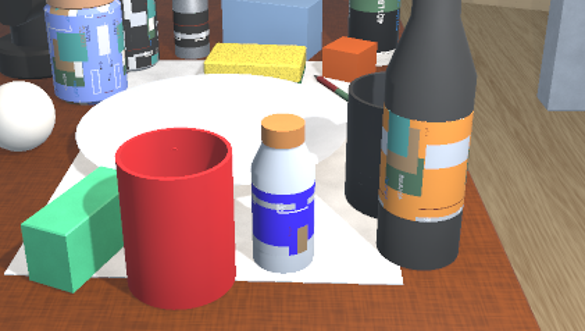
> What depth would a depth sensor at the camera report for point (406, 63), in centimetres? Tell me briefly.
Somewhere near 48.6 centimeters.
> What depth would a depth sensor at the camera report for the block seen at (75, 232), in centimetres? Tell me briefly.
Somewhere near 50.2 centimeters.
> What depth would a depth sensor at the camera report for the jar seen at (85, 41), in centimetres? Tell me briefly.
Somewhere near 76.8 centimeters.
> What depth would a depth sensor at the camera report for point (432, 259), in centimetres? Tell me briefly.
Somewhere near 54.1 centimeters.
